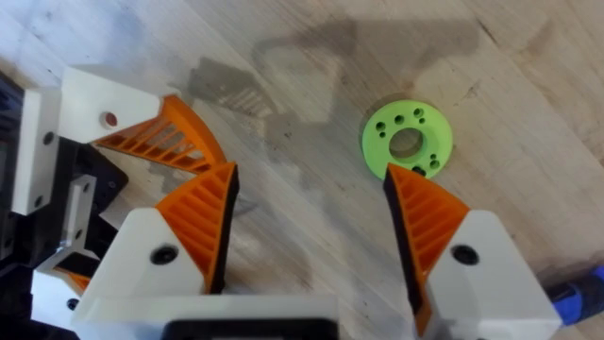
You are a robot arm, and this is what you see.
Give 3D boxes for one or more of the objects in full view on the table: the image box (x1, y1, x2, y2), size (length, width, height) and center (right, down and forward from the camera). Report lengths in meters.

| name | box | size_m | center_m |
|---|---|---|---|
| green round plastic disc | [361, 100, 453, 179] | [0.087, 0.077, 0.020] | [0.106, -0.034, 0.349] |

